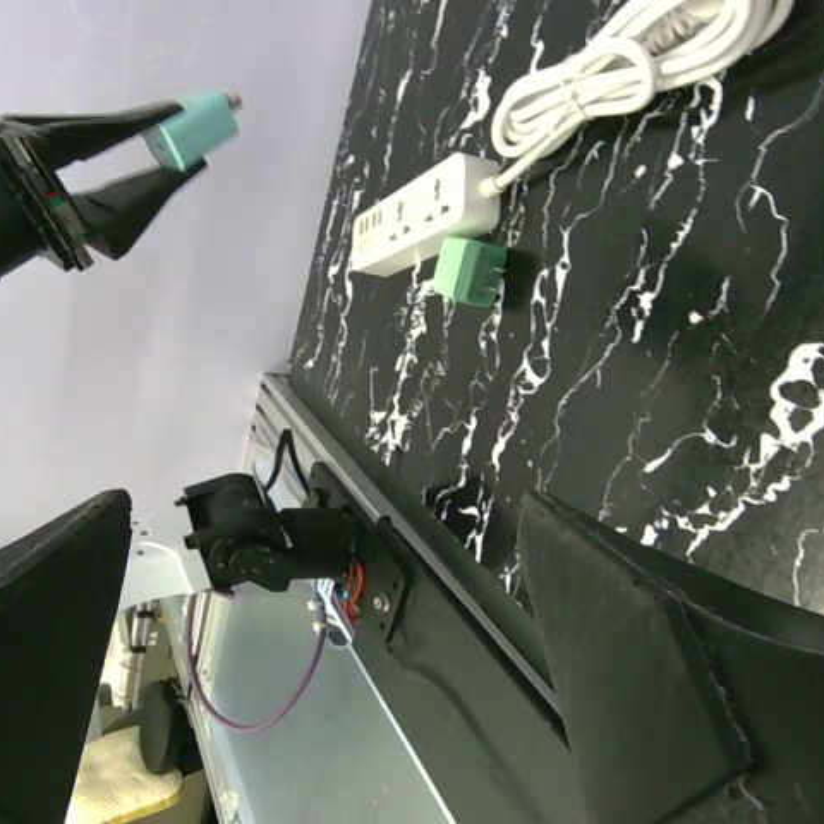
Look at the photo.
**Question:** If someone blew on the plug at (193, 133) from the side facing away from the middle of the photo, which way would it drift in the image, left or right?
**Answer:** right

**Question:** If a plate must go to the left of both the plug at (193, 133) and the white power strip at (399, 232) in the image, which one must it go beside, the plug at (193, 133) or the white power strip at (399, 232)?
**Answer:** the plug

